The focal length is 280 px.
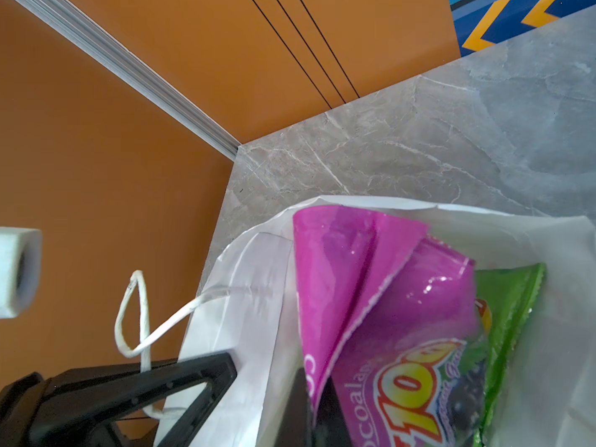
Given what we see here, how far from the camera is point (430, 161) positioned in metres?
0.433

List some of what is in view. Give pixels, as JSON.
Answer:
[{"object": "green packet", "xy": [511, 317]}]

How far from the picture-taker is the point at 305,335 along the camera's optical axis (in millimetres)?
82

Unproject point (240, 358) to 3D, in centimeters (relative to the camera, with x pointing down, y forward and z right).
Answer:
(7.2, 16.4, -3.3)

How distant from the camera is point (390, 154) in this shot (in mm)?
485

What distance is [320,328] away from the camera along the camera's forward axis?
3.19 inches

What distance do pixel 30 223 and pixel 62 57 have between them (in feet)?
1.004

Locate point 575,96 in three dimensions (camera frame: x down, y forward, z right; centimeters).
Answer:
(-15.2, 34.0, 35.5)

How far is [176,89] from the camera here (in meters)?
0.709

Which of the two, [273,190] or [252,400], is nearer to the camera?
[252,400]

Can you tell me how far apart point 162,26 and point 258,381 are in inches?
25.40

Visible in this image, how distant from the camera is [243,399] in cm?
16.7

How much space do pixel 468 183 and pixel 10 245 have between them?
17.54 inches

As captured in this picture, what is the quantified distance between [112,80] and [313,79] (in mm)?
438

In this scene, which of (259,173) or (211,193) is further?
(211,193)

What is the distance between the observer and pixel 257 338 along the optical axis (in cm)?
16.8

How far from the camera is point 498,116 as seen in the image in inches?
15.41

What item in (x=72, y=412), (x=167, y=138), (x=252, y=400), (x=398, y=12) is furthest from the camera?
(x=167, y=138)
